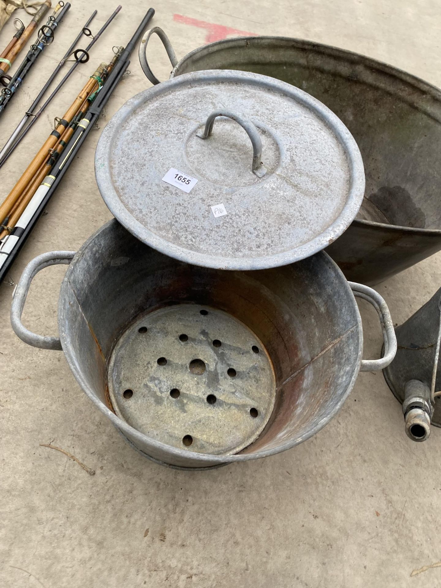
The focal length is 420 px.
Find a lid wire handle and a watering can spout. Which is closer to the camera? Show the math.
Lid wire handle: pixel (249, 132), depth ≈ 48.7 cm
Watering can spout: pixel (417, 410), depth ≈ 65.9 cm
Compare the depths: 48.7 < 65.9
Answer: lid wire handle
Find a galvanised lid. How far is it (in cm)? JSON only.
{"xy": [229, 171], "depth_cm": 54.1}
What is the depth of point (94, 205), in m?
0.93
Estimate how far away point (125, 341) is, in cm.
73.3
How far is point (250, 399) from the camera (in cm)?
71.0
